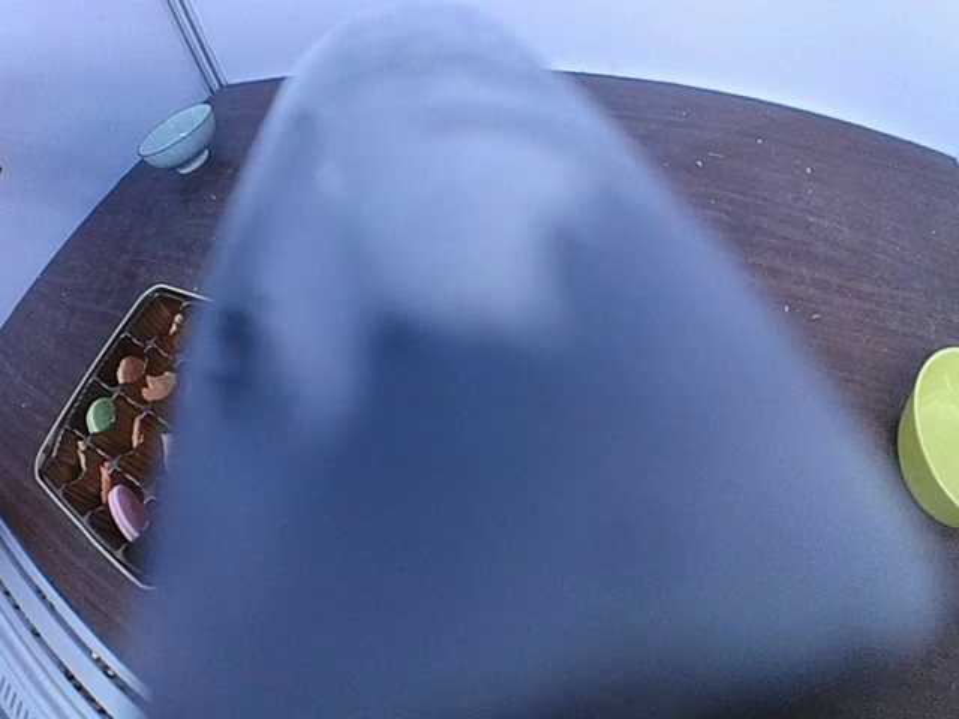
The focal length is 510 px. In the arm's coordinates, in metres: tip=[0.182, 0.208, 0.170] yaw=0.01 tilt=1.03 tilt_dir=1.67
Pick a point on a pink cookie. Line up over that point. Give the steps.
Pink cookie: pixel (128, 510)
Where the gripper would land: (546, 650)
Offset right in the picture ~ -0.238 m
Offset up in the picture ~ 0.057 m
Picture right, in the arm's axes = (cos(yaw), sin(yaw)) = (cos(0.01), sin(0.01)) = (1.000, 0.010)
Picture up, in the arm's axes = (-sin(yaw), cos(yaw)) = (-0.010, 1.000)
Move = offset right * picture right + offset up * picture up = -0.238 * (1.000, 0.010) + 0.057 * (-0.010, 1.000) = (-0.239, 0.055) m
New position = tip + move = (0.182, 0.208) + (-0.239, 0.055) = (-0.057, 0.263) m
Length of the move = sqrt((-0.239)**2 + 0.055**2) = 0.245 m
Lined up before the move (within 0.02 m)? 0.245 >= 0.02, so no
